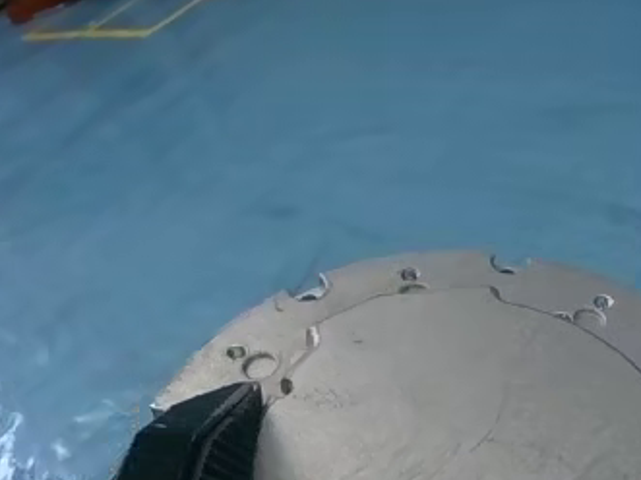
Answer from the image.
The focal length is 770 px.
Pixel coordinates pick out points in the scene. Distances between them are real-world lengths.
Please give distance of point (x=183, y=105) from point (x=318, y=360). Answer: 0.439 m
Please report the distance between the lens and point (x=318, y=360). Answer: 0.108 m
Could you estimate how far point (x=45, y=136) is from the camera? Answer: 0.596 m
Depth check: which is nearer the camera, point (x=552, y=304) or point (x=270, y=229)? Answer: point (x=552, y=304)
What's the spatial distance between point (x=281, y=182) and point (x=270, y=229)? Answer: 0.039 m
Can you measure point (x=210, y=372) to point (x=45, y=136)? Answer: 0.528 m
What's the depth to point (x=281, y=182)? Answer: 0.377 m
